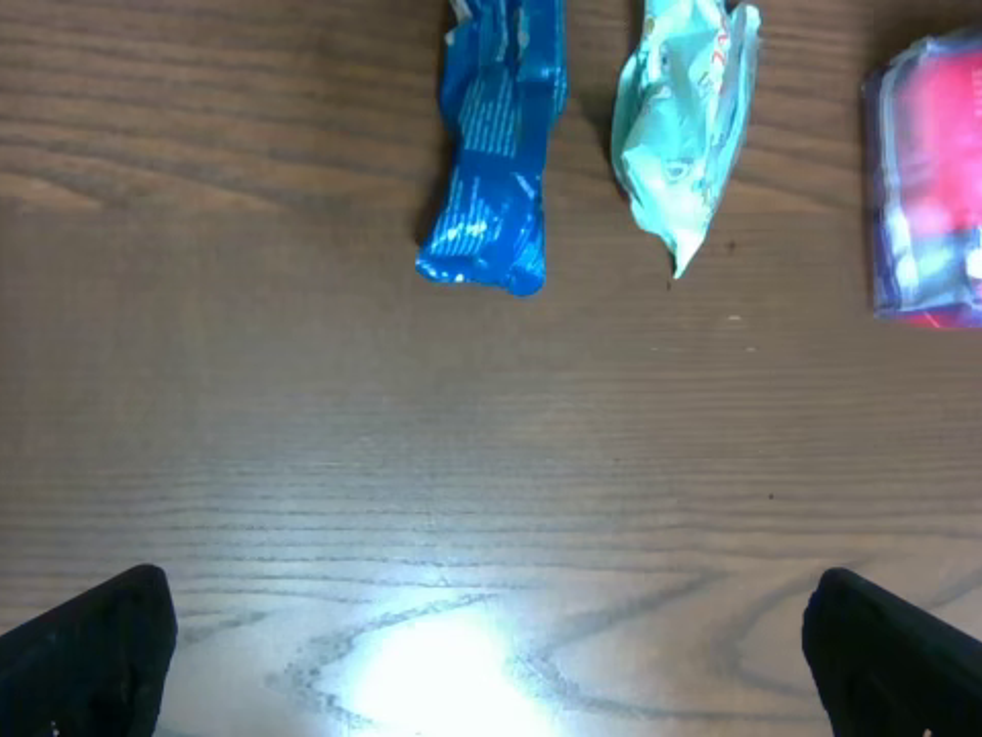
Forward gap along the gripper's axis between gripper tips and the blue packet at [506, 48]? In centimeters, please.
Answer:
24.1 centimeters.
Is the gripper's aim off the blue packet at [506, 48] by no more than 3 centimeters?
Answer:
No.
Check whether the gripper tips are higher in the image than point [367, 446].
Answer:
No.
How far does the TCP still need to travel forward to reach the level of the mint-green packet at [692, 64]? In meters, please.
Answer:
0.240 meters.
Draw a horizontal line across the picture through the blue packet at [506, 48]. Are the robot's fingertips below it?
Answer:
Yes.
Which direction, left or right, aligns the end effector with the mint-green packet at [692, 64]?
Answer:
Right.
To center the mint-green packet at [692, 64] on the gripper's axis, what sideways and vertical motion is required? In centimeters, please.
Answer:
Right by 8.8 centimeters, then up by 6.5 centimeters.
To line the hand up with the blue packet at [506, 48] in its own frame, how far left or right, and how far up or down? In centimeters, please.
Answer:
Right by 0.8 centimeters, then up by 7.1 centimeters.
